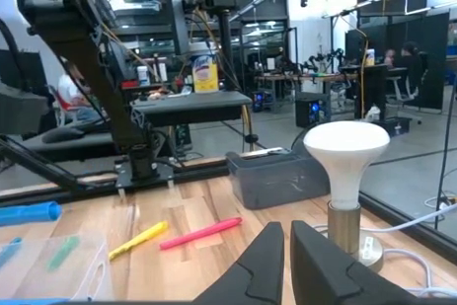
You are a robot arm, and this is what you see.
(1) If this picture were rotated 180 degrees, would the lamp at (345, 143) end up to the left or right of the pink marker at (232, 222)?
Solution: Left
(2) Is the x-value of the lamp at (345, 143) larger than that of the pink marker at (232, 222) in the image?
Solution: Yes
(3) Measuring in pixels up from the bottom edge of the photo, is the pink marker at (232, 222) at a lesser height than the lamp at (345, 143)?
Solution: Yes
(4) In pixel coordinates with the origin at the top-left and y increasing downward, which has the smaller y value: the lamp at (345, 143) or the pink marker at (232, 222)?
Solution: The lamp
